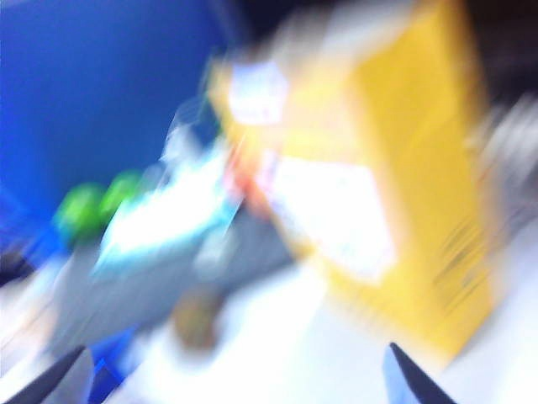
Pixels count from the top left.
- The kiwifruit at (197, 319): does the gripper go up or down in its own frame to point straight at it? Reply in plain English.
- In the tool frame, the vertical direction toward the kiwifruit at (197, 319) is down.
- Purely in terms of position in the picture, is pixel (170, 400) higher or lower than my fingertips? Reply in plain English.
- In the picture, pixel (170, 400) appears lower than the fingertips.
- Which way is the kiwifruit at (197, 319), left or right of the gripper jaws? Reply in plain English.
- Relative to the end effector, the kiwifruit at (197, 319) falls on the left.
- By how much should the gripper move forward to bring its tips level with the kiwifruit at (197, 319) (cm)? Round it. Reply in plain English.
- The approach depth from the fingertips to the kiwifruit at (197, 319) is about 22 centimetres.
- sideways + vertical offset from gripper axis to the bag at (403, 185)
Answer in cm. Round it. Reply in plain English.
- The in-plane displacement from the gripper axis to the bag at (403, 185) amounts to 8 centimetres to the right and 3 centimetres down.
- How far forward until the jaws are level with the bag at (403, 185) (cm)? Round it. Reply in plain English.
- The gripper's remaining advance to be level with the bag at (403, 185) is 14 centimetres.
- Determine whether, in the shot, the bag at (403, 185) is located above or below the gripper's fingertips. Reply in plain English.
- The bag at (403, 185) appears above the gripper's fingertips in the shot.
